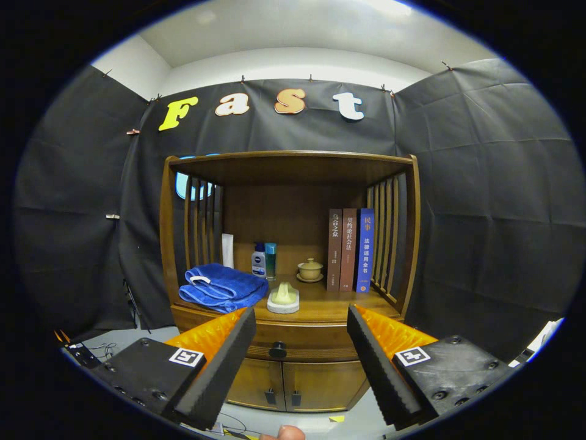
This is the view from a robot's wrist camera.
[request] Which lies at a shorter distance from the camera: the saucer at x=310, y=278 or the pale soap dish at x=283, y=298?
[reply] The pale soap dish, it seems.
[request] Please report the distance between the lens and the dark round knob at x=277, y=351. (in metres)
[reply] Looks like 0.31 m.
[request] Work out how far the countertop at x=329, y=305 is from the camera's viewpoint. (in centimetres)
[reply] The camera is 44 cm from the countertop at x=329, y=305.
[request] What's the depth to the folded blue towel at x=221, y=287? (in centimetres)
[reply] I'd say 42 cm.
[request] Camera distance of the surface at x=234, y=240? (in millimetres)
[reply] Looks like 714 mm.
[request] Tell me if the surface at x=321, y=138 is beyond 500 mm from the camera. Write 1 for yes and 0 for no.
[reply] 1
